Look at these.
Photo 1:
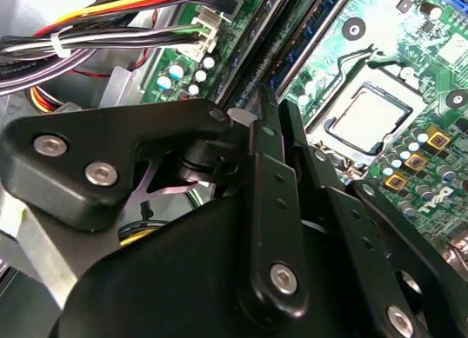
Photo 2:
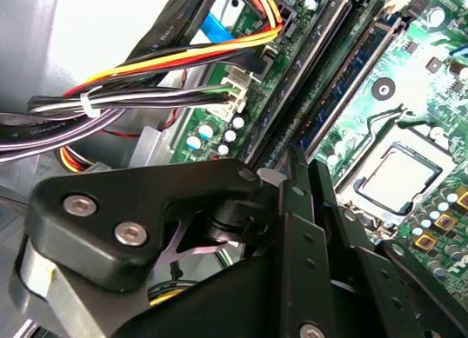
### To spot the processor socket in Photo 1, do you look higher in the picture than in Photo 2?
yes

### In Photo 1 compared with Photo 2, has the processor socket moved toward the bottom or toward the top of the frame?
toward the top

